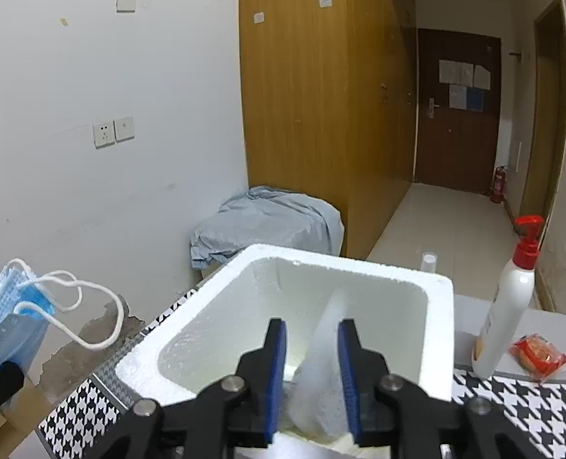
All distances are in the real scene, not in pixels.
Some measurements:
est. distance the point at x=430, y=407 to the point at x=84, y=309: 47 in.
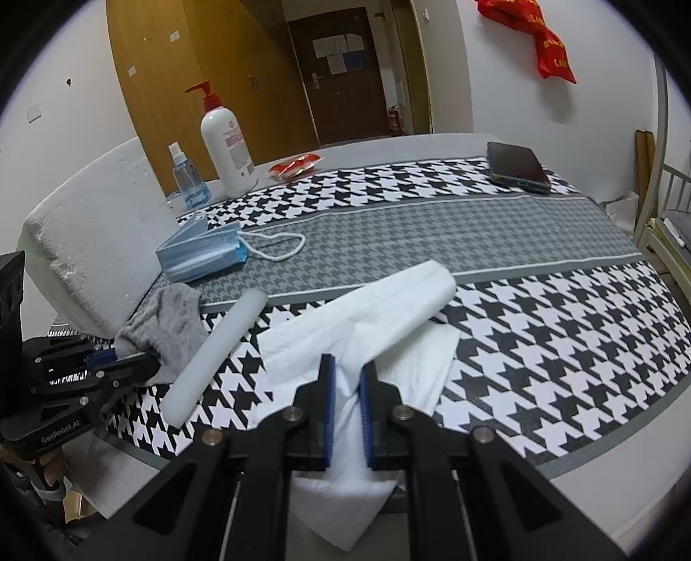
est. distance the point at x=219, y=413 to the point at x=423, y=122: 114 in.
